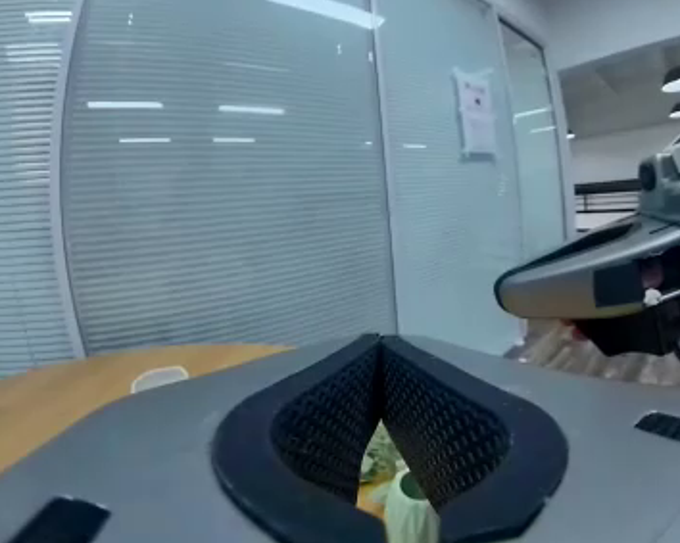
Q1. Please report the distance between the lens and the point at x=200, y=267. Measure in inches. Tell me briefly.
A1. About 33.1 inches from the camera.

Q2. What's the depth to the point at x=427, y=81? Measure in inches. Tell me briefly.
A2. 44.2 inches or so.

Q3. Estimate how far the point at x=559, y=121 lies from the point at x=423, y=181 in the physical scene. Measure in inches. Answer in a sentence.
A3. They're about 74.7 inches apart.

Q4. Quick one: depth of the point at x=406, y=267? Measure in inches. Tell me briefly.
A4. About 47.8 inches.

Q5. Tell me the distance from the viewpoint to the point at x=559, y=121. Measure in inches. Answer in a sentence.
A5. Its depth is about 74.1 inches.

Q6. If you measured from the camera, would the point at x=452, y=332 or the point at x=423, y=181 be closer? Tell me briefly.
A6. Going with the point at x=423, y=181.

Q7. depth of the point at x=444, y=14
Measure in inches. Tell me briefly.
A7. Roughly 43.7 inches from the viewpoint.

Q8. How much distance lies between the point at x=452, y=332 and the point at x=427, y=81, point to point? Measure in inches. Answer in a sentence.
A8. I'd say 49.4 inches.

